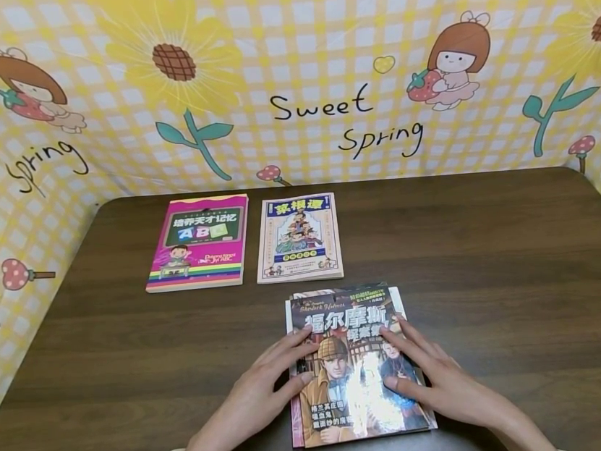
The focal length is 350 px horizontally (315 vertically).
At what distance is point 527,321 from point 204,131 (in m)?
0.616

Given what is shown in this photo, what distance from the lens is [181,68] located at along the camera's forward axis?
0.518m

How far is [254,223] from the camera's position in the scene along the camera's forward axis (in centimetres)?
68.6

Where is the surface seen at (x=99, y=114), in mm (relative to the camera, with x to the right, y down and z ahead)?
(-310, -189, 581)

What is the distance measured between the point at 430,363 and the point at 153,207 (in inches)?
24.51

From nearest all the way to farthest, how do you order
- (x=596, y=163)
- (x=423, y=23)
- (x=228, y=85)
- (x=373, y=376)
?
(x=373, y=376) < (x=423, y=23) < (x=228, y=85) < (x=596, y=163)

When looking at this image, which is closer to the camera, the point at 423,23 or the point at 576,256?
the point at 423,23

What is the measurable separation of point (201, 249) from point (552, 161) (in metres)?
0.729

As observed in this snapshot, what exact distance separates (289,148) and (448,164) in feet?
1.078

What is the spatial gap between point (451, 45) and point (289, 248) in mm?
431

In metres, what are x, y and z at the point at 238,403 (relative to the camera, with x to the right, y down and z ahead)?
(-0.065, 0.210, 0.374)

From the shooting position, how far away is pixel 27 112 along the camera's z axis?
23.95 inches

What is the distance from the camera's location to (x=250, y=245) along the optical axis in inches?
25.58

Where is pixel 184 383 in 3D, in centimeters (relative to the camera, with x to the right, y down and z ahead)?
(-15.8, 24.1, 49.1)

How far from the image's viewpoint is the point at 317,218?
65.9cm

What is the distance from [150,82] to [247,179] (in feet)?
0.834

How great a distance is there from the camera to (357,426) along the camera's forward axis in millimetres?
389

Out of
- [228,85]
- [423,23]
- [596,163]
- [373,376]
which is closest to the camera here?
[373,376]

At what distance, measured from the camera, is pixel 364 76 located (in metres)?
0.528

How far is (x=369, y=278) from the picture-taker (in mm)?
573

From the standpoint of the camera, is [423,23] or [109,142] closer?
[423,23]

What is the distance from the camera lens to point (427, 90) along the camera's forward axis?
0.573m

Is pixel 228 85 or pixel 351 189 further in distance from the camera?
pixel 351 189
